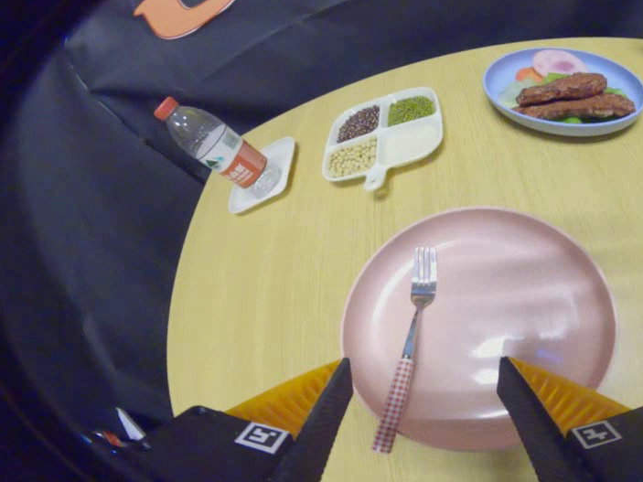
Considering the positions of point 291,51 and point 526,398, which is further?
point 291,51

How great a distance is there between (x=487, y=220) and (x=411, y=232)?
67 mm

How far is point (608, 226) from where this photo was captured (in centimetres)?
15.5

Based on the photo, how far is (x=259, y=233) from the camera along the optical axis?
420mm

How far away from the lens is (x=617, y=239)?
0.146 m

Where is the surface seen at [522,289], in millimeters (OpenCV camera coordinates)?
(148, 44, 181)

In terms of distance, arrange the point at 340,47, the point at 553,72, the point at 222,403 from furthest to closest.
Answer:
the point at 340,47 > the point at 222,403 > the point at 553,72

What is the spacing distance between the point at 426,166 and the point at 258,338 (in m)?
0.302

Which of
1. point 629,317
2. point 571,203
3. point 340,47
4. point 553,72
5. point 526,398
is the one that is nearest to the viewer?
point 526,398

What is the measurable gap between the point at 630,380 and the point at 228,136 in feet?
1.705

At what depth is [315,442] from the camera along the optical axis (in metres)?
0.084

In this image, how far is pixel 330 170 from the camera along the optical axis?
0.364 meters

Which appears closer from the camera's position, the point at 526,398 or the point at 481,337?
the point at 526,398

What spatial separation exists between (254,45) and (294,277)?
58.2 cm

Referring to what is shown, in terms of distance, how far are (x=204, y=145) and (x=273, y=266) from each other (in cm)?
20.4

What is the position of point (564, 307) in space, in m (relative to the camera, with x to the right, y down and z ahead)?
(0.169, 0.059, 0.153)

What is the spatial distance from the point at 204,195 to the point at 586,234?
0.670 metres

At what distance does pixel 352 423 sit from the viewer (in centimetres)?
22.5

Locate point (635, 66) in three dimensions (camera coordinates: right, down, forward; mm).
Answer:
(418, -321, 157)

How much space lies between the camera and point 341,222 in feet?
1.093

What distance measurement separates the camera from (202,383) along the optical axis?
0.380m

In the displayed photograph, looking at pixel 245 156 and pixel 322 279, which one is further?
pixel 245 156

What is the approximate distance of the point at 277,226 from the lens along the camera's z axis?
401 mm
